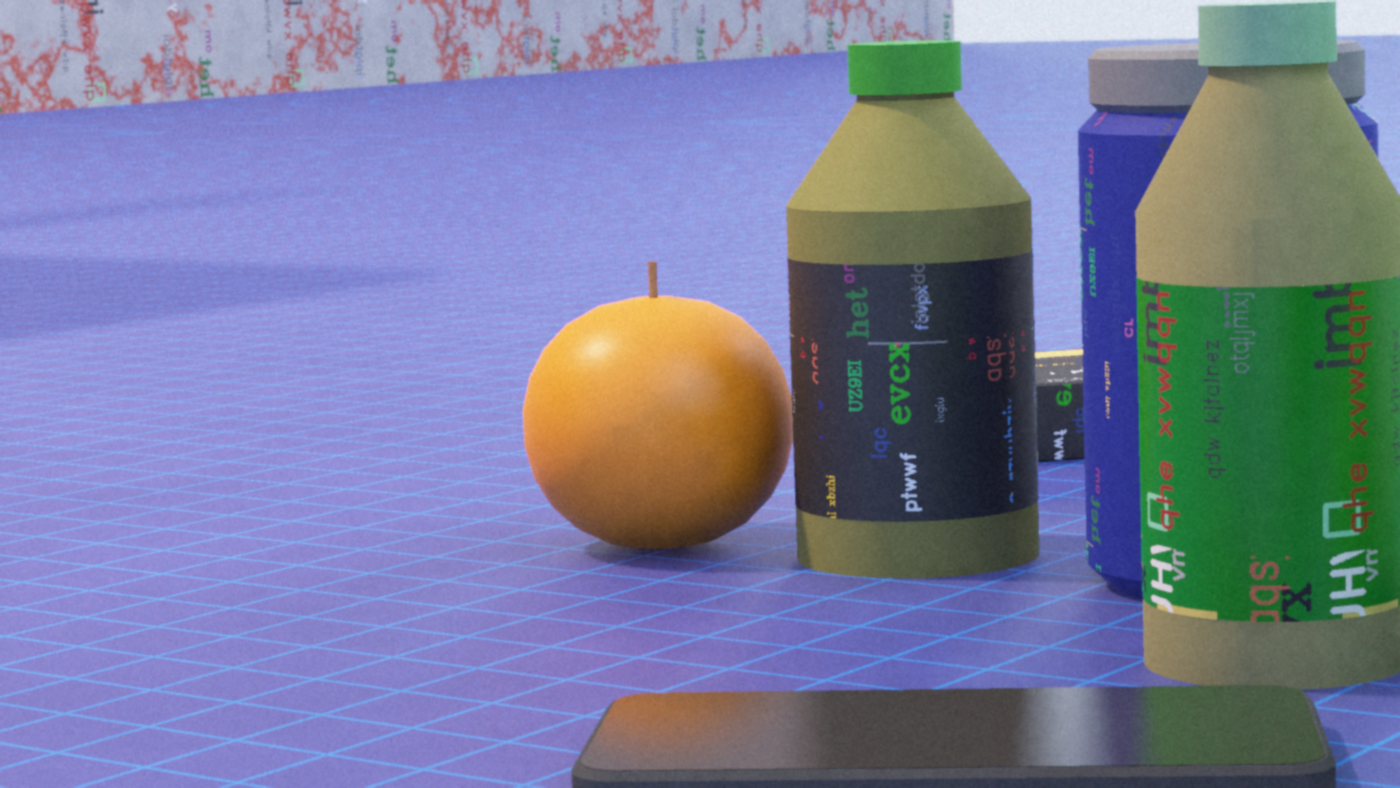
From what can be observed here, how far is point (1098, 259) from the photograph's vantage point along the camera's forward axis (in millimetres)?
799

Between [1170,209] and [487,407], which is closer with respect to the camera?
[1170,209]

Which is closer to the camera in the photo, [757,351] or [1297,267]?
[1297,267]

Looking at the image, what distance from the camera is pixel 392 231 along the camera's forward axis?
2068 millimetres

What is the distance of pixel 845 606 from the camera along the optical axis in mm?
810

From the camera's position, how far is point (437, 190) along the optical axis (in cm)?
245.1

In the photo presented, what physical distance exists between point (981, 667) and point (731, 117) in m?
2.753

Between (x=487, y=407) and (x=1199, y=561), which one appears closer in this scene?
(x=1199, y=561)

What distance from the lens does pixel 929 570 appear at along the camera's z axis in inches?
33.20

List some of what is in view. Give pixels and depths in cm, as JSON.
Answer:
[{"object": "bottle", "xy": [912, 334], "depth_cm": 83.5}]

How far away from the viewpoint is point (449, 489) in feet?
3.341

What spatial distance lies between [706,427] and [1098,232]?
0.418 feet

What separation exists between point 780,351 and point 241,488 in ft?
1.199

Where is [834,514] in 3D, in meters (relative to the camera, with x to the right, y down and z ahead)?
(0.035, 0.032, 0.851)

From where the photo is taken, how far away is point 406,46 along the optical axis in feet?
16.307

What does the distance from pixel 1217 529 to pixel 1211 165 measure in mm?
79

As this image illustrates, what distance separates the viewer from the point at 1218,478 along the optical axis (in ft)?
2.297

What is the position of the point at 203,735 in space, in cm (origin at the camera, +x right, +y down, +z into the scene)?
(-10.6, 7.3, 69.6)
